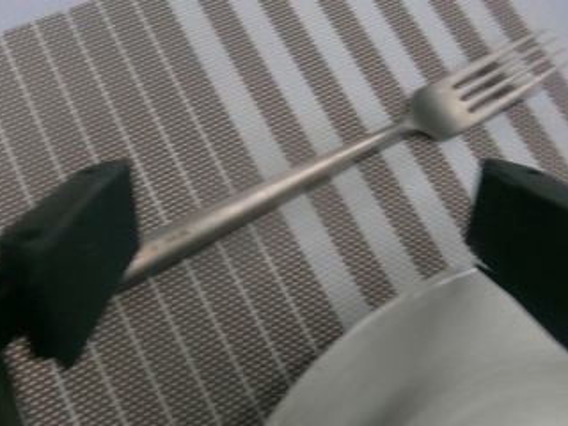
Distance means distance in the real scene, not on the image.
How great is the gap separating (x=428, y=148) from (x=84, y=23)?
139 mm

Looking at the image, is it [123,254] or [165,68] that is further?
[165,68]

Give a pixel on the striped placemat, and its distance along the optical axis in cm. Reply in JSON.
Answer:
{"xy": [80, 107], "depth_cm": 13.6}

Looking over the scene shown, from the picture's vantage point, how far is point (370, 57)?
0.155 meters

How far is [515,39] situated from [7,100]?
0.203 m

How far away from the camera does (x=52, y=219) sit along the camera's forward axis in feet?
0.212

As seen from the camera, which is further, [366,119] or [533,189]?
[366,119]

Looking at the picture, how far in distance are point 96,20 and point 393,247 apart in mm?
139

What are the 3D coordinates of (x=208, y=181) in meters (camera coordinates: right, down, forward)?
(-0.027, -0.011, 0.135)

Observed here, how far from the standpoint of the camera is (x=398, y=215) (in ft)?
0.461

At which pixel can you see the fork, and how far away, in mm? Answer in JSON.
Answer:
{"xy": [293, 181], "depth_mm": 137}

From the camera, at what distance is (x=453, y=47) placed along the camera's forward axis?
16.1 centimetres

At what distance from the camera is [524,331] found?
0.109 metres

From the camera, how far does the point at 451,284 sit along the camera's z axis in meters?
0.099

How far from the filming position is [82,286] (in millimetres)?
68

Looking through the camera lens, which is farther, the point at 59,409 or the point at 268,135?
the point at 268,135

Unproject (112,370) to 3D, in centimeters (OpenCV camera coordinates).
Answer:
(-5.3, 4.8, 11.7)

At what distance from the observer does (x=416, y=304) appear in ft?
0.320

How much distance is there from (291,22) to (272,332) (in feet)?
0.392
